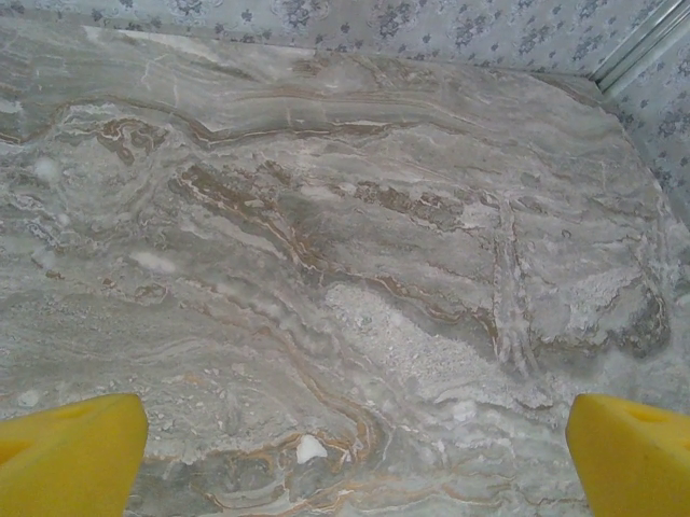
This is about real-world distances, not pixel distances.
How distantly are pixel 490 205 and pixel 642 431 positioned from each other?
41.6cm

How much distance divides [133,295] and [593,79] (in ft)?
2.556

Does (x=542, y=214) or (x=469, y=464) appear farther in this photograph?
(x=542, y=214)

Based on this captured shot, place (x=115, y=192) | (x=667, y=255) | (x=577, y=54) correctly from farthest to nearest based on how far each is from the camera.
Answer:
(x=577, y=54) > (x=667, y=255) > (x=115, y=192)

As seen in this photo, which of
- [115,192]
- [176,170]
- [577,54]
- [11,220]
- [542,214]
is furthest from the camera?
[577,54]

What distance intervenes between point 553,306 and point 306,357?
0.267 m

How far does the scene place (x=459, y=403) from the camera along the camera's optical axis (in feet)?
1.148

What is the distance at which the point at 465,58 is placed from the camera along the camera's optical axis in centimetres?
59.8

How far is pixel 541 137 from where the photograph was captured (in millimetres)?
561

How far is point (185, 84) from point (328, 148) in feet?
0.488

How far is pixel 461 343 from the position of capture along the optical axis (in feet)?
1.237

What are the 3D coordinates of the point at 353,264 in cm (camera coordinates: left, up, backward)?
(-0.2, -0.5, -37.6)

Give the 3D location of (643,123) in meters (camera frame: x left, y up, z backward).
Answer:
(-0.479, 0.222, -0.684)

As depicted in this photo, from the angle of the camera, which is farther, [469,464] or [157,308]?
[469,464]

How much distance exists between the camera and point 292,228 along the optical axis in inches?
14.62

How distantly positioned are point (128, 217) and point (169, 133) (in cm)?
9.3

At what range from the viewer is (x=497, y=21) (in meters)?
0.553

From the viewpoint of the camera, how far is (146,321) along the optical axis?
0.298 meters

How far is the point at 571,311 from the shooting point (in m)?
0.438

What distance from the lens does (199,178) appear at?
1.193 ft

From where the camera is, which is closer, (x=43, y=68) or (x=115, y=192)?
(x=115, y=192)

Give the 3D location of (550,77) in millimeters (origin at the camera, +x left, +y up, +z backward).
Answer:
(-306, 279, -641)

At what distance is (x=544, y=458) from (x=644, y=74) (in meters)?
0.645
